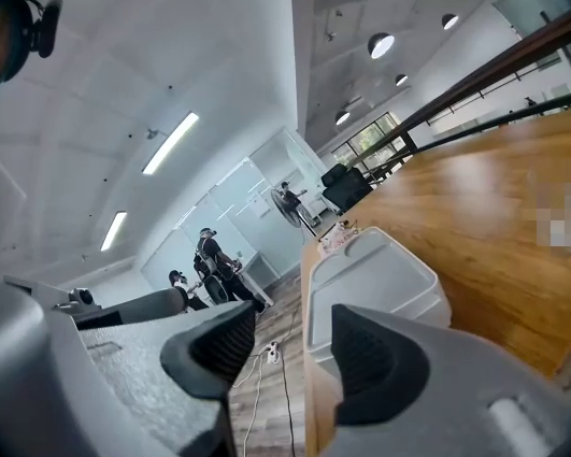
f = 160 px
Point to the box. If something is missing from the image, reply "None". (373, 275)
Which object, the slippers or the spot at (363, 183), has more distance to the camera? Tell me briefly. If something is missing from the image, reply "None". None
